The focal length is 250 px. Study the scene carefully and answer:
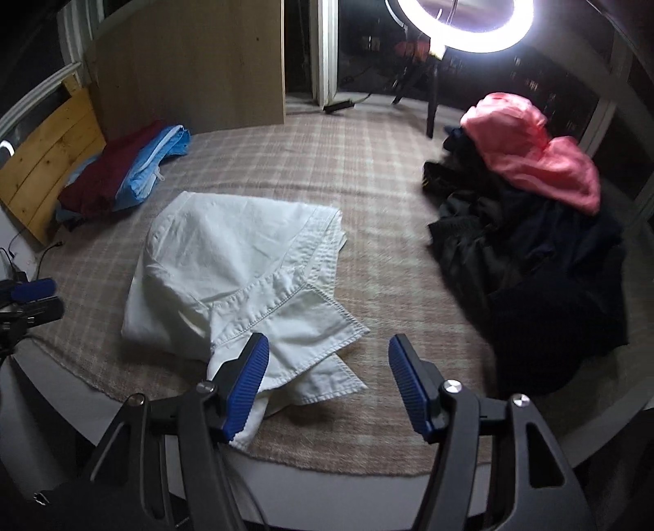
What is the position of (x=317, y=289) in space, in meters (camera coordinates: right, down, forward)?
(-0.007, 0.014, 0.226)

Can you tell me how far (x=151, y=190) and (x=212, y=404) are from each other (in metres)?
0.451

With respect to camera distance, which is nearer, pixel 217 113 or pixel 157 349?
pixel 157 349

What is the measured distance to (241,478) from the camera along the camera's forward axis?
160 mm

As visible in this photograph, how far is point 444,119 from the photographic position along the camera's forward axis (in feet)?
1.673

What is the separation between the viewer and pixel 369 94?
0.550 metres

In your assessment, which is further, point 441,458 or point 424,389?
point 424,389

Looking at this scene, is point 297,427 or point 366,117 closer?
point 297,427

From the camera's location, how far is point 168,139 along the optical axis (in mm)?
370

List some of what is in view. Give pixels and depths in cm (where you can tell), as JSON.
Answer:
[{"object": "round table", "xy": [368, 461], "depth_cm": 17.3}, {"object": "folded white garment", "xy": [229, 261], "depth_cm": 23.3}, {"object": "pink garment", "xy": [527, 143]}, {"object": "checked cloth", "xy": [285, 163], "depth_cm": 37.4}, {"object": "bright ring light", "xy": [462, 24]}]

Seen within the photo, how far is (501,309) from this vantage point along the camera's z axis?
0.209 m

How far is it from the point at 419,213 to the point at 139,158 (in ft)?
1.597

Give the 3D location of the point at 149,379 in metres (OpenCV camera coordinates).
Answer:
(-0.188, 0.113, 0.201)

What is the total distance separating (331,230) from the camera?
10.71 inches

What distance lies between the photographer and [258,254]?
9.58 inches

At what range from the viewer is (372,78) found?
1.673 feet

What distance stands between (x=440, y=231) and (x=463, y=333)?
0.119m

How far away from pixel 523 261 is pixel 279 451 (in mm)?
305
